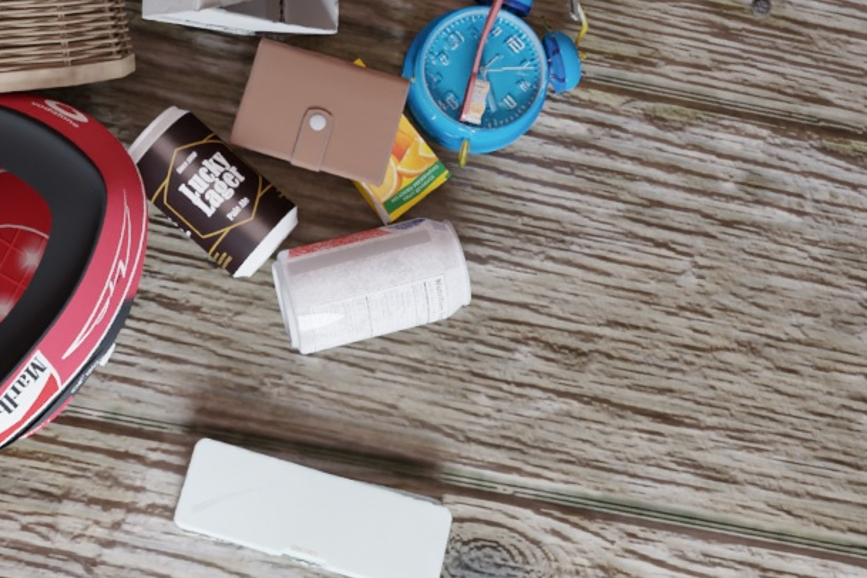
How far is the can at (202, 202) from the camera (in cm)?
98.6
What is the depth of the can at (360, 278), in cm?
97.9
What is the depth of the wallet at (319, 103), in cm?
99.1
